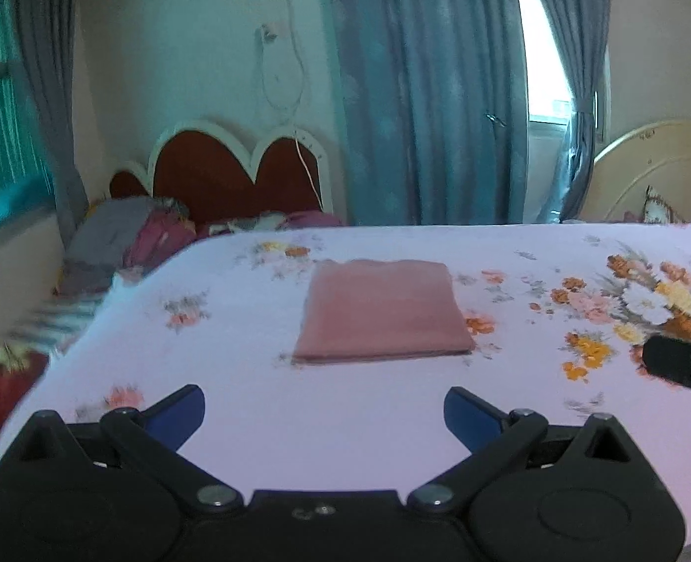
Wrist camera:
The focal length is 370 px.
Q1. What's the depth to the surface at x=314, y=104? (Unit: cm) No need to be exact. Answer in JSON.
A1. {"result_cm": 163}

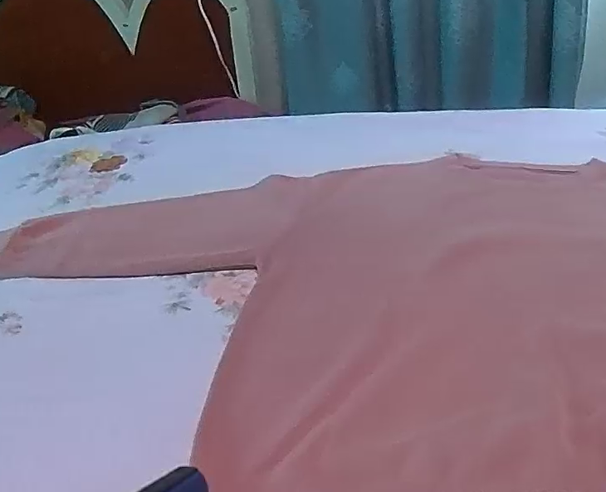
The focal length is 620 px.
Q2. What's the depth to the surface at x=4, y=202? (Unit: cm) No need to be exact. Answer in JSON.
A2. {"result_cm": 84}

